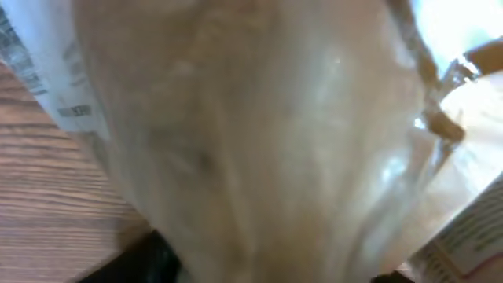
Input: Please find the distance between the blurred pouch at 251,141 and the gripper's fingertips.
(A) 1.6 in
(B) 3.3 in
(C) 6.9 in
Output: (A) 1.6 in
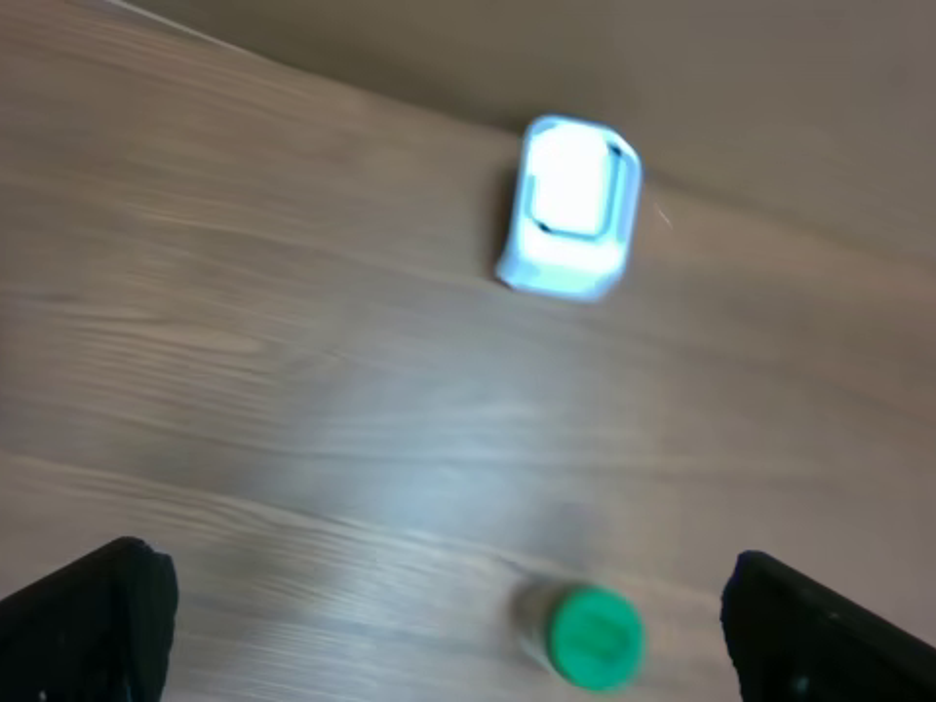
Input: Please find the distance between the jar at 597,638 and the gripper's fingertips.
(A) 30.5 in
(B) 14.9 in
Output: (B) 14.9 in
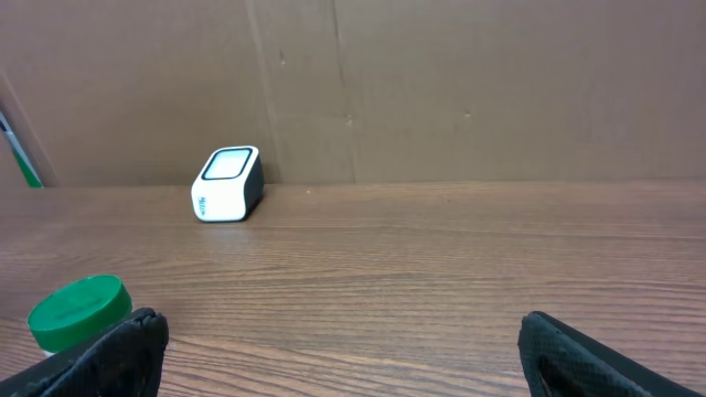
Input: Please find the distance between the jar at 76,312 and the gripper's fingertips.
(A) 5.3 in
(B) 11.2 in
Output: (B) 11.2 in
